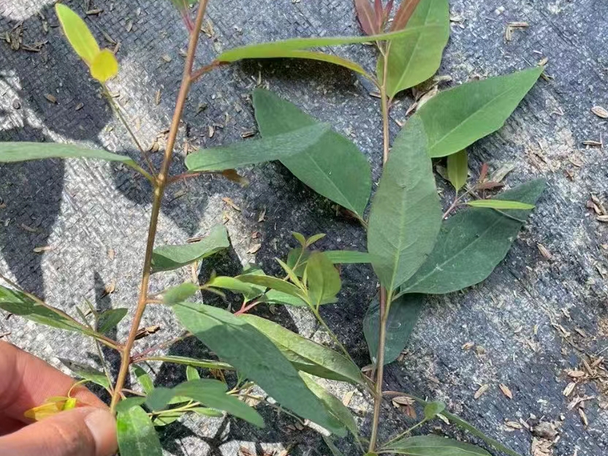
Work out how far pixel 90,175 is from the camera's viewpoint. around 510 millimetres
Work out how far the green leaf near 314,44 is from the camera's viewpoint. around 316 millimetres
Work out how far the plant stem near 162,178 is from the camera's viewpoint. around 358 millimetres
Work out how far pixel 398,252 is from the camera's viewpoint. around 422 millimetres
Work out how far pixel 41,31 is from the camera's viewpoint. around 515 millimetres
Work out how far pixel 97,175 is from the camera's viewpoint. around 510 millimetres
